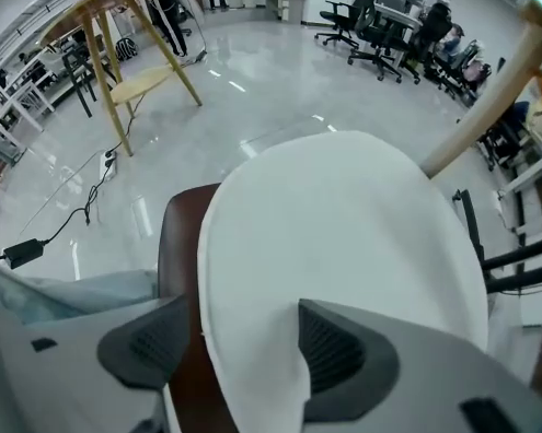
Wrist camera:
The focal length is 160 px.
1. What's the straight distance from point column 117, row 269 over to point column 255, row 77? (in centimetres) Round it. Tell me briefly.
Somewhere around 149 centimeters.
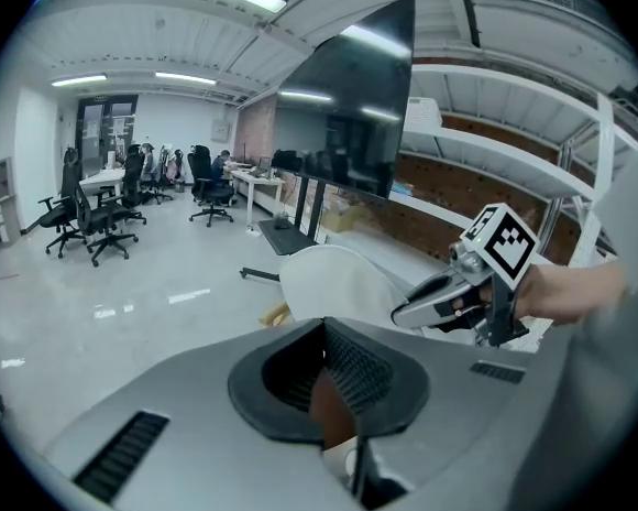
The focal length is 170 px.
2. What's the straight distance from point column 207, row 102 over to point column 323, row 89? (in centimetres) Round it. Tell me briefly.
Somewhere around 532 centimeters.
